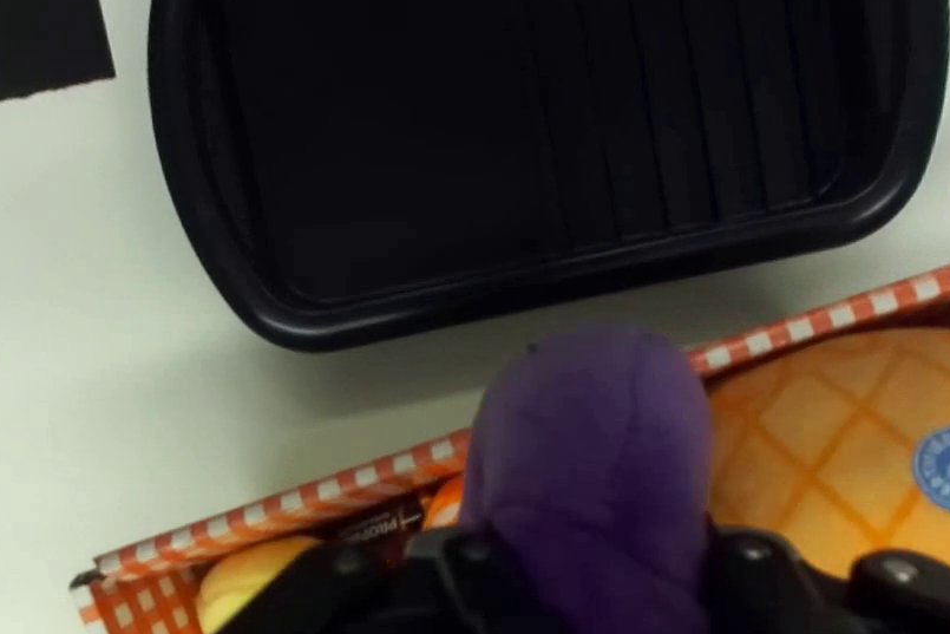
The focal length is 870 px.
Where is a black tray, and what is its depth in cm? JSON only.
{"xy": [477, 116], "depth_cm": 30.9}
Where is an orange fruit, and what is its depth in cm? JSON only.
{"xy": [891, 457], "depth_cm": 19.2}
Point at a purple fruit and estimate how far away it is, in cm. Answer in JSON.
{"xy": [595, 469], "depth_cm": 13.6}
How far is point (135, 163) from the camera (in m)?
0.322
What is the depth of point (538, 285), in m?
0.286
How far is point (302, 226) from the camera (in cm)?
31.8
